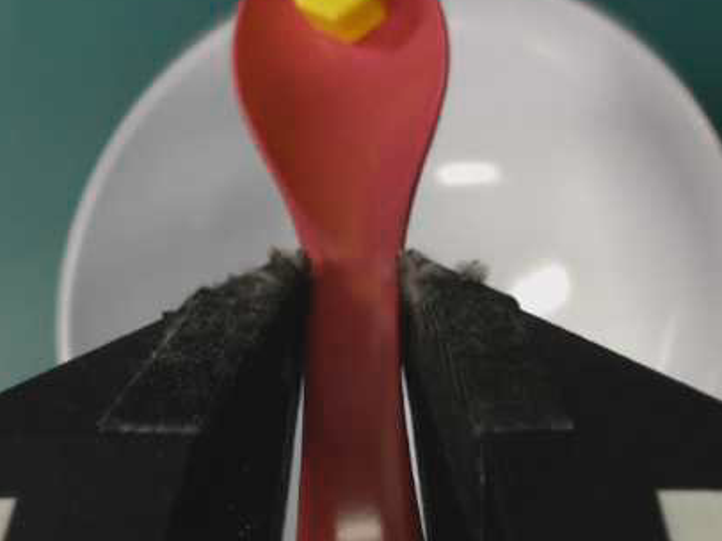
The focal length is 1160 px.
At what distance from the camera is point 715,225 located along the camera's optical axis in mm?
257

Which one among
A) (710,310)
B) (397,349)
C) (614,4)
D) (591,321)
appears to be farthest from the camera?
(614,4)

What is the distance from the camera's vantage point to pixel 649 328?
0.904 feet

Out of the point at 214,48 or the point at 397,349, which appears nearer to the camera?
the point at 397,349

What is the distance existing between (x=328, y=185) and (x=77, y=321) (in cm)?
12.0

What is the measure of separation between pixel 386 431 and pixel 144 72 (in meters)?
0.24

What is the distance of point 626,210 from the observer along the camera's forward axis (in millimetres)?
287

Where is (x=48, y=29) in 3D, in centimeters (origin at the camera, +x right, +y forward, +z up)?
(-10.2, 37.8, 7.9)

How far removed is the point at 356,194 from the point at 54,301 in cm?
20.0

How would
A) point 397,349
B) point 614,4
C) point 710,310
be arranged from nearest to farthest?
point 397,349 < point 710,310 < point 614,4

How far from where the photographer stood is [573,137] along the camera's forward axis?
295 mm

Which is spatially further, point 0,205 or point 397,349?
point 0,205

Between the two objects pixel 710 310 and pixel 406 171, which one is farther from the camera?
pixel 710 310

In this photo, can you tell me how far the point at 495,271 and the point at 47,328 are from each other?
136 millimetres

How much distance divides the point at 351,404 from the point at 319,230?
0.091 feet

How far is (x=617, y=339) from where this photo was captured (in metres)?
0.28

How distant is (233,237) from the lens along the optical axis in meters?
0.31

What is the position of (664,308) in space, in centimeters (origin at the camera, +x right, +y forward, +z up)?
(7.2, 27.2, -0.9)

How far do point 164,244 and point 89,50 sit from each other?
10.7cm

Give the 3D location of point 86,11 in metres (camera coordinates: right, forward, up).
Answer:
(-0.090, 0.377, 0.085)

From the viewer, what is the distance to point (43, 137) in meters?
0.37

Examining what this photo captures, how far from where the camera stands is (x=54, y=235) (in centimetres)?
35.5

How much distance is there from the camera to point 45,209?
1.177 ft
